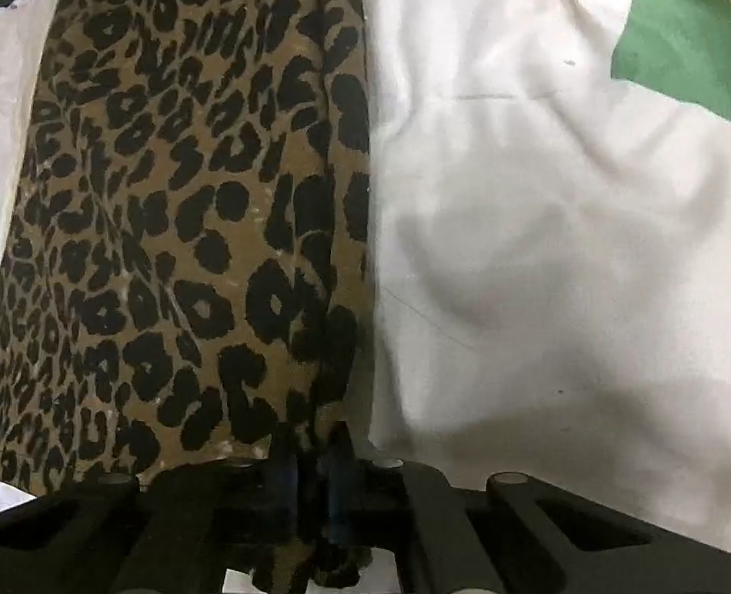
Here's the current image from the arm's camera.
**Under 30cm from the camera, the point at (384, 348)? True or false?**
True

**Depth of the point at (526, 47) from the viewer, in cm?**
14.5cm

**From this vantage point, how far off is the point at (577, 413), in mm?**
114mm

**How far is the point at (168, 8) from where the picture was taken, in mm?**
246mm

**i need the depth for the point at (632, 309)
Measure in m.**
0.110m

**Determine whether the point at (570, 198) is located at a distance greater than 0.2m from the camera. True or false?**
False

